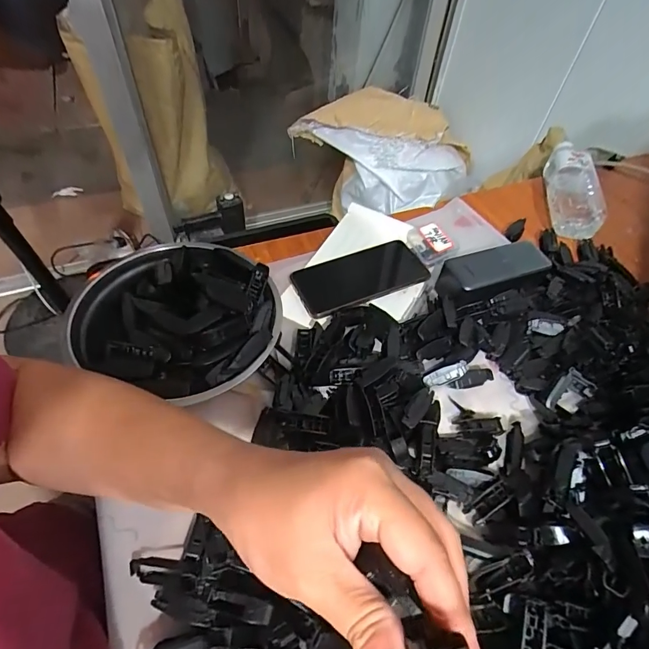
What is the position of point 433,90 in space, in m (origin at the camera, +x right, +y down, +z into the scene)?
(0.314, -0.676, 1.180)

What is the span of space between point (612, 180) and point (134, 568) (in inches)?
34.05

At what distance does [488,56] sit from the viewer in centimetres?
117.0

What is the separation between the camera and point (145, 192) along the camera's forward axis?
127.9cm

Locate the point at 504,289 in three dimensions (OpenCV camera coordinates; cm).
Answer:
(21.4, -4.2, 48.3)

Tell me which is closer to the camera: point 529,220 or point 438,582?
point 438,582

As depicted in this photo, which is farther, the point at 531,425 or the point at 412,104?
the point at 412,104

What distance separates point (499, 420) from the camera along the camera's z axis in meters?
0.410

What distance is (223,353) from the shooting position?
0.378 meters

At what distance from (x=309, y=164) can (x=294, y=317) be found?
2.992 ft

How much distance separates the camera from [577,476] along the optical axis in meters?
0.337

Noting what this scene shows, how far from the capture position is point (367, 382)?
38.7 centimetres

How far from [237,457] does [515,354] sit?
350mm

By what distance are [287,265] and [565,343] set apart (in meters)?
0.339

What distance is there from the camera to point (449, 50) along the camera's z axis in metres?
1.095

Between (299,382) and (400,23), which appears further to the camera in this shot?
(400,23)

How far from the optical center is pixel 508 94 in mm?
1331

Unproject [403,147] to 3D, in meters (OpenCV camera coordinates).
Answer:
(0.205, -0.458, 1.057)

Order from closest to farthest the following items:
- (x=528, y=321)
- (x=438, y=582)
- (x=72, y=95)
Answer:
(x=438, y=582)
(x=528, y=321)
(x=72, y=95)

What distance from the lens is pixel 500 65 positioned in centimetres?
122.5

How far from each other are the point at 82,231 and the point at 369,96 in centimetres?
114.8

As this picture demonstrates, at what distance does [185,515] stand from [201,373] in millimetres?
122

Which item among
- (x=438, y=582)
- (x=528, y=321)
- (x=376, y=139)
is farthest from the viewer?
(x=376, y=139)
